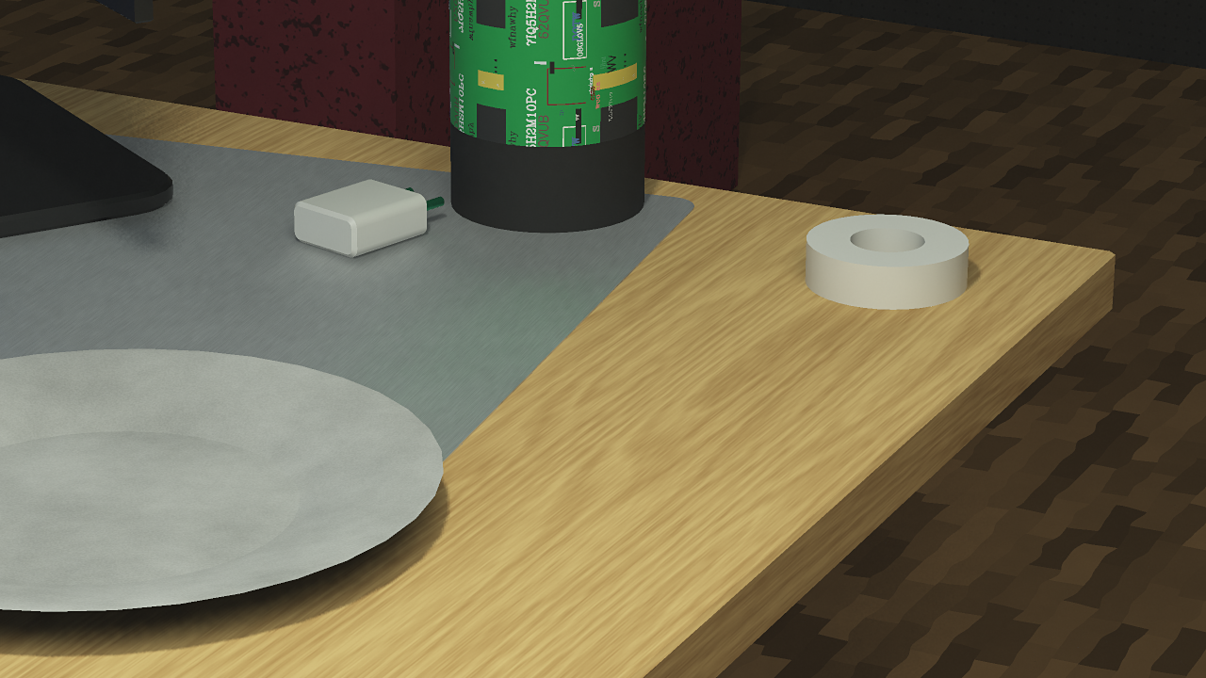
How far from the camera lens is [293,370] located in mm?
1407

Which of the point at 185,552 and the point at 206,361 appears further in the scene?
the point at 206,361

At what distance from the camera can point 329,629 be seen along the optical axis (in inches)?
48.42

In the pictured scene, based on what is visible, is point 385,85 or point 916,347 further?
point 385,85

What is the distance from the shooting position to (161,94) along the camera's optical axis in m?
4.152

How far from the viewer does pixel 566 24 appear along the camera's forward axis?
1.586 meters

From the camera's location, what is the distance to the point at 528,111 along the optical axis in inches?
62.96

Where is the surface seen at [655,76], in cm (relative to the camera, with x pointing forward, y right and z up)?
(360.8, 5.2, 26.0)

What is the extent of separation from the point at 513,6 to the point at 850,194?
89.13 inches

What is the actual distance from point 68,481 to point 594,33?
14.55 inches

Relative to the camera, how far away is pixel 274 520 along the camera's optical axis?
130.5cm

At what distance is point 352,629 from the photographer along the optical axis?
1.230m

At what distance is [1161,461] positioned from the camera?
314.1cm

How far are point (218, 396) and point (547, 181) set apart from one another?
0.860 feet

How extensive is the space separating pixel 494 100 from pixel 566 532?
345 millimetres

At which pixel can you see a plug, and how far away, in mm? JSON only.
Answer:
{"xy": [362, 217], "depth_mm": 1581}

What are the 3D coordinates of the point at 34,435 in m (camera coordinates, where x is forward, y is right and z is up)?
(1.377, -0.215, -0.036)

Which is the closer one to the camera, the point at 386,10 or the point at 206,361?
the point at 206,361
